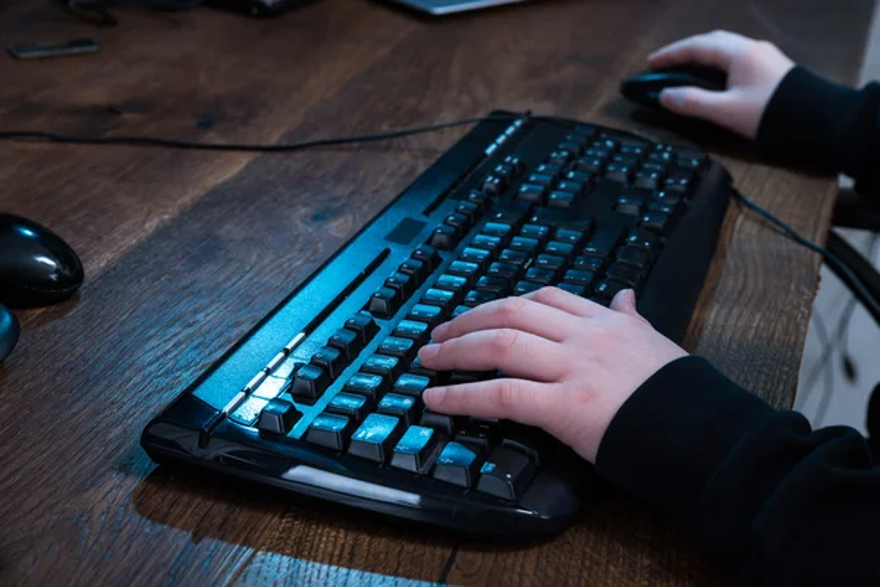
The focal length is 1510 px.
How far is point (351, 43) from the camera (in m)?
1.23
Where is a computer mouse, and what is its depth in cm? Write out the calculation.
Position in the image: (671, 79)
Edge pixels: (621, 90), (726, 74)
Apparent size = sqrt((726 - 621)**2 + (90 - 74)**2) = 106 px
Physical size ~ 7.8 cm
Distance = focal length * physical size / apparent size = 1510 * 7.8 / 106 = 111.1 cm
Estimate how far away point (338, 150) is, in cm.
102.9
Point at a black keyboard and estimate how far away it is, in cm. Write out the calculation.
Position in the image: (427, 276)
Edge pixels: (233, 474), (700, 153)
Apparent size = sqrt((700 - 233)**2 + (474 - 153)**2) = 567 px
Physical size ~ 29.7 cm
Distance = focal length * physical size / apparent size = 1510 * 29.7 / 567 = 79.1 cm
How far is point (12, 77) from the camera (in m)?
1.11
